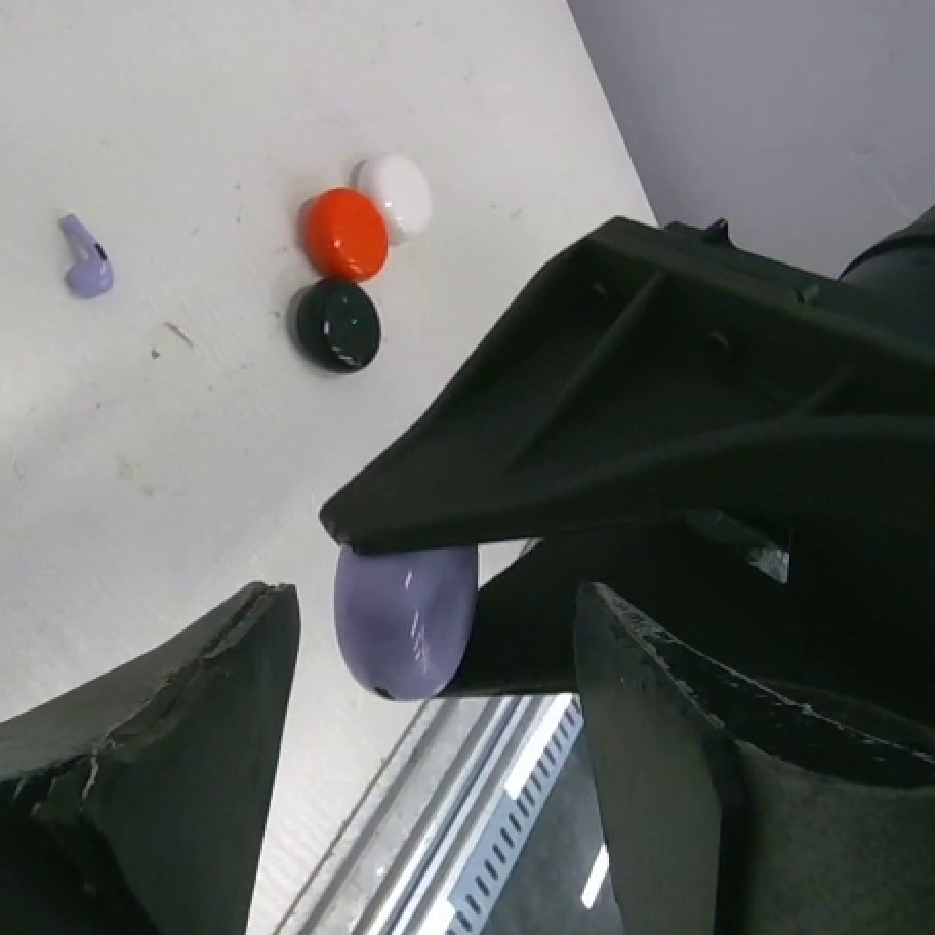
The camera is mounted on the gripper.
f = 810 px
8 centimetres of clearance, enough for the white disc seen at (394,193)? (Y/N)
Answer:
Y
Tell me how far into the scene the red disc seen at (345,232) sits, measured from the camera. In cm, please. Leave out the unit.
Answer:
41.1
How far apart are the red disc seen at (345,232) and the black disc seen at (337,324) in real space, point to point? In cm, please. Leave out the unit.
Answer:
5.0
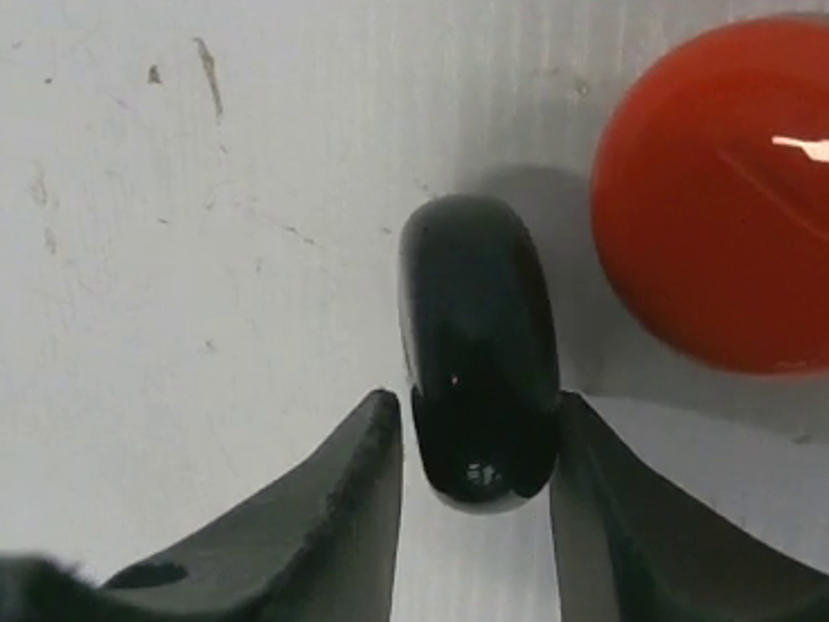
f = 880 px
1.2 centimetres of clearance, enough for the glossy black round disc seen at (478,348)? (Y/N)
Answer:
N
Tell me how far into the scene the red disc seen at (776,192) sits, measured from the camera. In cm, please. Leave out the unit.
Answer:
11.1
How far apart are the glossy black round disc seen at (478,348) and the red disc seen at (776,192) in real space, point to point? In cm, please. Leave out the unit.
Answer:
4.7
